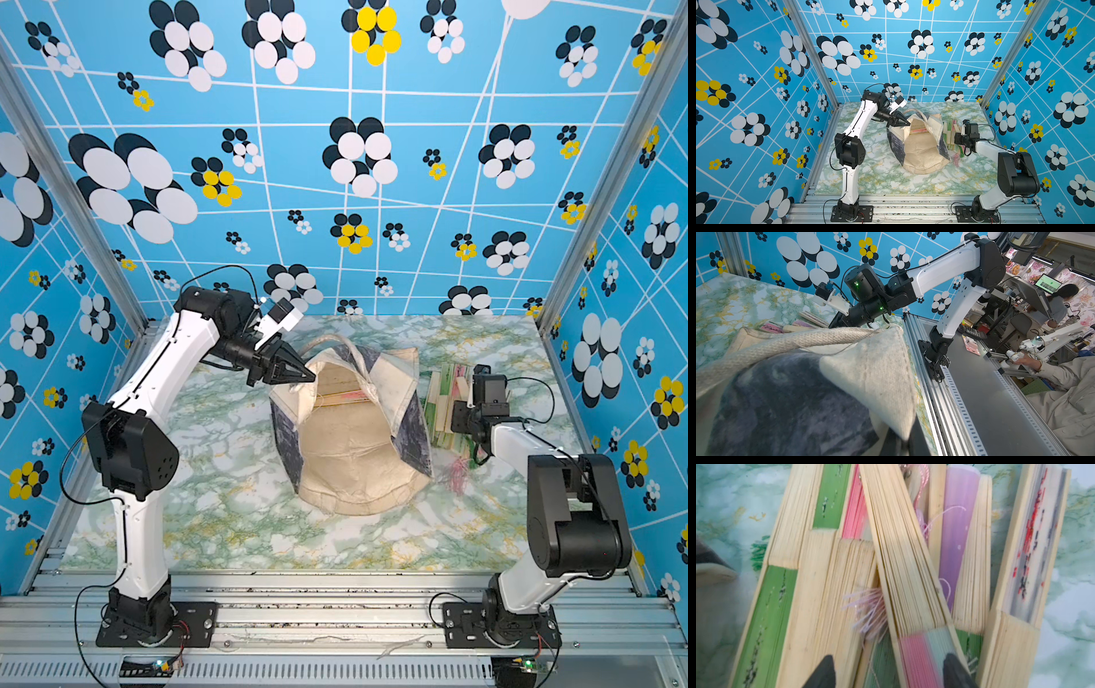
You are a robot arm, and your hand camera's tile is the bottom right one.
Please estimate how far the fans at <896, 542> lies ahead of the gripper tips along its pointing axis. 54mm
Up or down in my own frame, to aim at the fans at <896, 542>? Up
